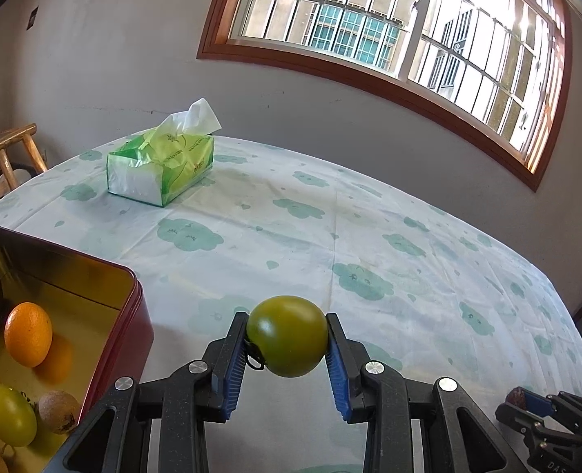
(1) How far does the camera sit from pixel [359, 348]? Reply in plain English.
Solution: 3.5 inches or so.
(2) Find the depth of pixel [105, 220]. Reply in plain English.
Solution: Looks like 8.3 inches.
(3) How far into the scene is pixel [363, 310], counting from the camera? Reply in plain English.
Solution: Maybe 8.1 inches.
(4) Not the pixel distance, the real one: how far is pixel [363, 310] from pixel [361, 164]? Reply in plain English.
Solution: Estimated: 29.7 inches.
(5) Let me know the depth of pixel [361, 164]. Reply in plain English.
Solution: It's 33.8 inches away.
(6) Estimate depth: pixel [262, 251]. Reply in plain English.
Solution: 9.3 inches.
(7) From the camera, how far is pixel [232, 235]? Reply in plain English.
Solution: It's 9.7 inches away.
